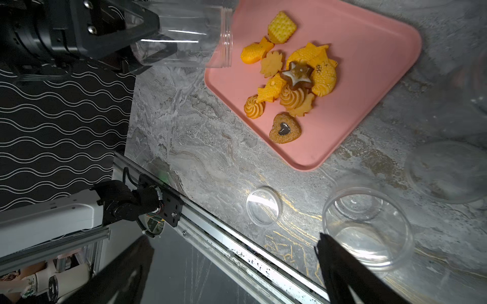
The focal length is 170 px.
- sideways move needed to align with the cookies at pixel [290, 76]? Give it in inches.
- right: 3.1 inches
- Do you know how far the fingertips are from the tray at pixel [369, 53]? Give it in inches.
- around 11.4 inches
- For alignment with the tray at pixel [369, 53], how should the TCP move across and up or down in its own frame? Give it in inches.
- right: 7.2 inches and up: 3.7 inches
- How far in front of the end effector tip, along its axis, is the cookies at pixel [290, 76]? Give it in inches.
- around 8.3 inches
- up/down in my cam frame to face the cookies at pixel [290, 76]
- up
